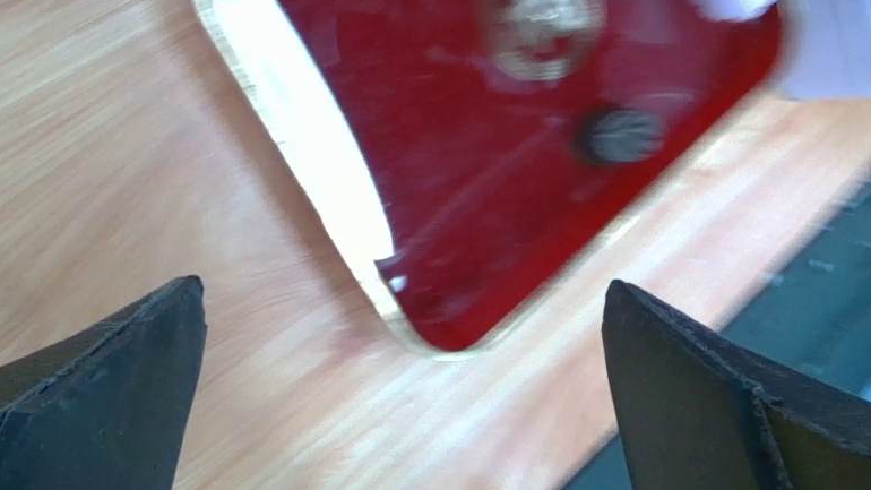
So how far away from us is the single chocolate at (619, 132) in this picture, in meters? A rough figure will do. Depth: 0.29 m.
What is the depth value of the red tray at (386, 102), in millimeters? It's about 250 mm away.
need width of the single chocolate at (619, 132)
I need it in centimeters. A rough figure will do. It measures about 2 cm.
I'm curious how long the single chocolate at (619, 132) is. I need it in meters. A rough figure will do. Around 0.03 m long.
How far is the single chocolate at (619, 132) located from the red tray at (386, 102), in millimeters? I get 100 mm.
